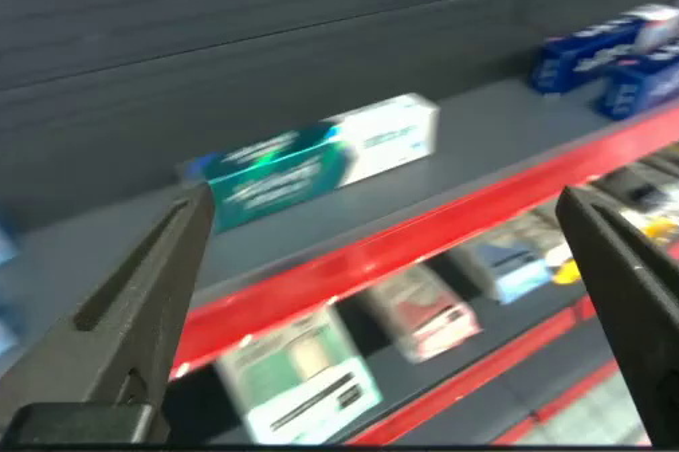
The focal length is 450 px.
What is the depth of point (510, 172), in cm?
39.8
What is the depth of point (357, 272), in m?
0.348
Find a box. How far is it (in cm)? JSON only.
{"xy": [282, 171], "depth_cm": 35.5}
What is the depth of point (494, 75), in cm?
54.7
